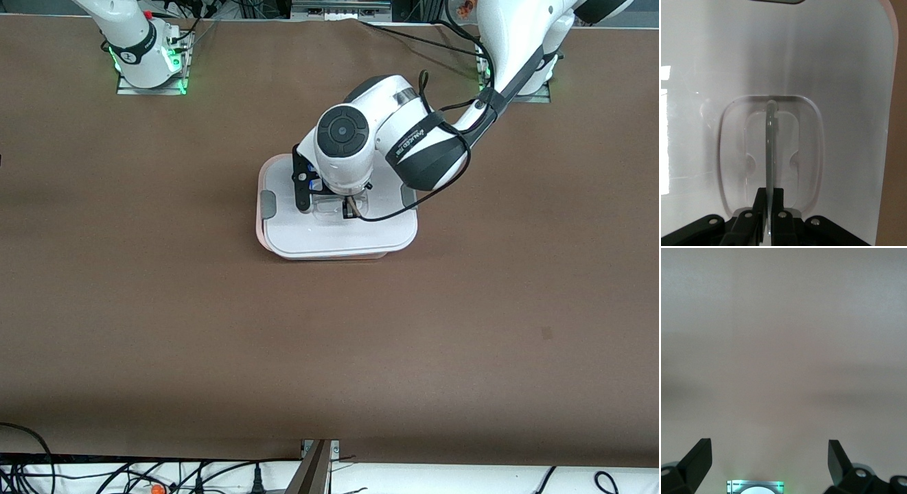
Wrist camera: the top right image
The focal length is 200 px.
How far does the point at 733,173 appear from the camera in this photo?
17.0 cm

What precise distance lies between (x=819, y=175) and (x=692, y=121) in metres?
0.123

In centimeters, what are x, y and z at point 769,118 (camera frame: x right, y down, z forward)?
(-1.2, -0.4, 16.2)

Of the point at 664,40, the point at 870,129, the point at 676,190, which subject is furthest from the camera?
the point at 870,129

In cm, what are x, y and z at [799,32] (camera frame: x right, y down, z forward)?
(1.3, -7.3, 16.1)

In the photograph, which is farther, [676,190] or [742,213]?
[676,190]

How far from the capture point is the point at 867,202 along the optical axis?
0.203 meters

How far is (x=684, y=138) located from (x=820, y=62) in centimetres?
13.0

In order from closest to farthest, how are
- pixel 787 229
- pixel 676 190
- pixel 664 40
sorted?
pixel 787 229 → pixel 664 40 → pixel 676 190

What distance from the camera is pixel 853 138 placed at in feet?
0.621

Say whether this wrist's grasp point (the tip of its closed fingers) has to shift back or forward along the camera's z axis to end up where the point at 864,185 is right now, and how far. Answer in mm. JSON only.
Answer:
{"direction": "forward", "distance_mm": 36}

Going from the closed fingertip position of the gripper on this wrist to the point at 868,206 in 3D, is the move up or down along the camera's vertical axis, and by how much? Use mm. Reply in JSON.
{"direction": "down", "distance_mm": 22}

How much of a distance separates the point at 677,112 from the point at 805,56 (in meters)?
0.114

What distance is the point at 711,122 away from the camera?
0.163m

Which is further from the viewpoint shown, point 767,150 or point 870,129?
point 870,129

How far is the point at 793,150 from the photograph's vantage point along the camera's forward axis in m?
0.177

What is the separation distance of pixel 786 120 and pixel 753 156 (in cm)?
4.1

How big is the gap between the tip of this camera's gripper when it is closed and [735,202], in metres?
0.035

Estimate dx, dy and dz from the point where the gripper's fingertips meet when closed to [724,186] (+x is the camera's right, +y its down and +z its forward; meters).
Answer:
(-0.040, -0.009, 0.007)

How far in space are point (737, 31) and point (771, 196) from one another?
131mm

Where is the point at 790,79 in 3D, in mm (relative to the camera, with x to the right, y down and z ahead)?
(6, -37, 169)

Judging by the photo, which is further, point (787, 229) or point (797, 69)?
point (797, 69)

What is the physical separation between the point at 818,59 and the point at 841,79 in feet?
0.091

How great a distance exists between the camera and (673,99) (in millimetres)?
155

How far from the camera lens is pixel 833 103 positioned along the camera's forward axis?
0.590 feet

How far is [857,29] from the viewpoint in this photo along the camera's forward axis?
170mm

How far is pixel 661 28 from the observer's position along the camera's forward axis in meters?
0.142
